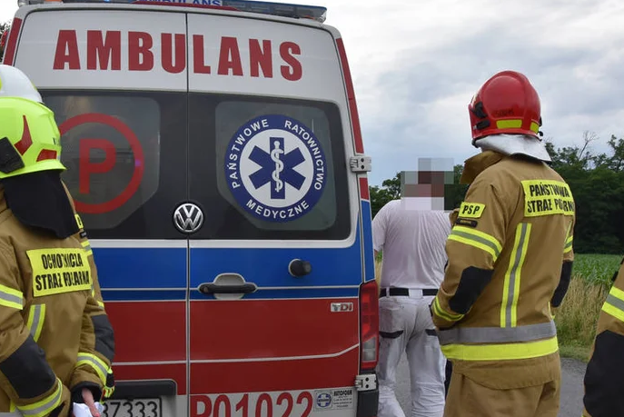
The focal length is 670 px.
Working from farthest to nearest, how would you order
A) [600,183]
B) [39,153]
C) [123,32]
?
[600,183]
[123,32]
[39,153]

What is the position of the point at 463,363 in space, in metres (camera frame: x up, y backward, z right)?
(-0.65, -2.80, 0.63)

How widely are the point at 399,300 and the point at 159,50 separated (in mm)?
2293

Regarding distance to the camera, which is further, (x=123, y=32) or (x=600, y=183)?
(x=600, y=183)

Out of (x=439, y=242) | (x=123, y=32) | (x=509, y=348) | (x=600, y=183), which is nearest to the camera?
(x=509, y=348)

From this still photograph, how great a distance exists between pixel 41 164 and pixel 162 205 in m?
1.11

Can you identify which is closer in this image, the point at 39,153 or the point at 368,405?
the point at 39,153

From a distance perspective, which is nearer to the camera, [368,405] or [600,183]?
[368,405]

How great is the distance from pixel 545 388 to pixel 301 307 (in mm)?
1156

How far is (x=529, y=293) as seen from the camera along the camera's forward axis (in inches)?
112

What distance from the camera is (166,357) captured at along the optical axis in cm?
312

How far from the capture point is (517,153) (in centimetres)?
289

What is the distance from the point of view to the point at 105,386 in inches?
91.6

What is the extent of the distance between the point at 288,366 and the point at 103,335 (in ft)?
3.77

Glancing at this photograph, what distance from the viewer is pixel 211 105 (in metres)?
3.32

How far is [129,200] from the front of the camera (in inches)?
124

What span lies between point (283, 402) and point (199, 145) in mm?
1341

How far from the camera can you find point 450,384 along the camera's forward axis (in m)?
2.85

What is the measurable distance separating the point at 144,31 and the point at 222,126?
61 centimetres

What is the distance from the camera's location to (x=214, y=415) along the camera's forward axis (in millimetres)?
3169

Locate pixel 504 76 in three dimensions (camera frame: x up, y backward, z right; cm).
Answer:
(56, -300, 82)

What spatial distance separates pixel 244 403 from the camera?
321cm

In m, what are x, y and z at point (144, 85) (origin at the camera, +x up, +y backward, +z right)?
(0.60, -3.24, -0.82)
